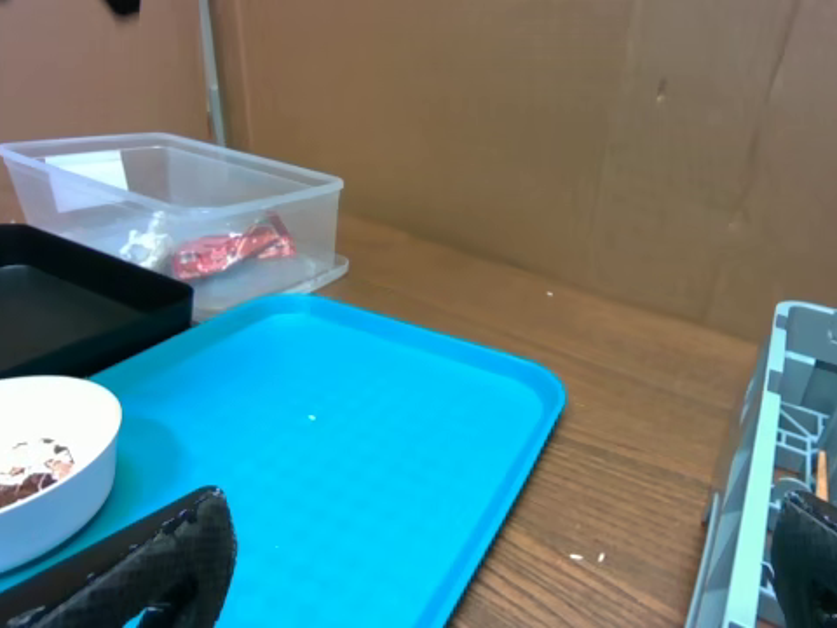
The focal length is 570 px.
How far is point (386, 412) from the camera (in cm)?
41.3
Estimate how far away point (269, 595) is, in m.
0.273
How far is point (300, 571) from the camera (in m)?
0.287
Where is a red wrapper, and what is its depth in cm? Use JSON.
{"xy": [204, 255], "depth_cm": 46.8}
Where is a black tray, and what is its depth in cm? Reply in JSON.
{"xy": [58, 307], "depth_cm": 49.4}
